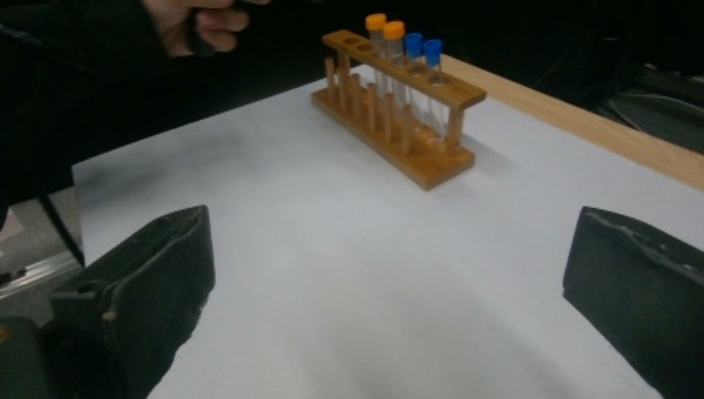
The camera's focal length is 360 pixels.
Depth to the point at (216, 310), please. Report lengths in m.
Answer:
0.280 m
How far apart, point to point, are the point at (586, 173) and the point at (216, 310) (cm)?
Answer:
37.0 cm
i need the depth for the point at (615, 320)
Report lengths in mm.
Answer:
76 mm
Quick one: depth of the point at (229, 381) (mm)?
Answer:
239 mm
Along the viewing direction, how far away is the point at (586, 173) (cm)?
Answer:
36.1 cm
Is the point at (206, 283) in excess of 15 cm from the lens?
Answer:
no
